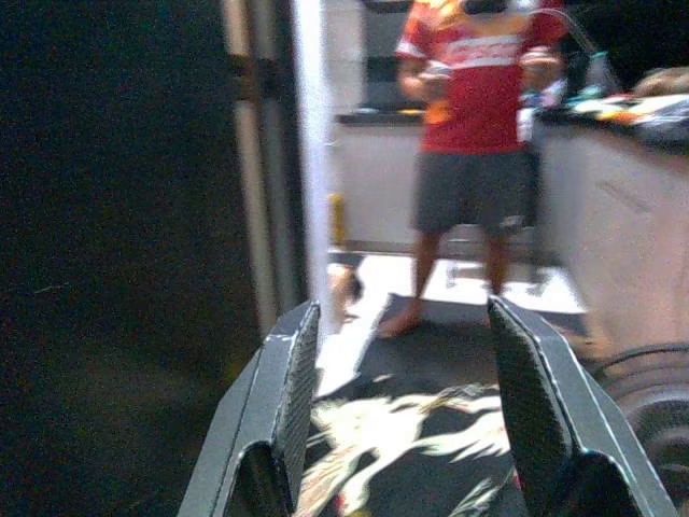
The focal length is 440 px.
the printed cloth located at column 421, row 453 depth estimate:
12.8 inches.
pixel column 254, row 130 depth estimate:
37.7 inches.
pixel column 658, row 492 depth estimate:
2.5 inches.
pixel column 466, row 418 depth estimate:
14.0 inches.
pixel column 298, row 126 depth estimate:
42.8 inches.
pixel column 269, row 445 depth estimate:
2.7 inches.
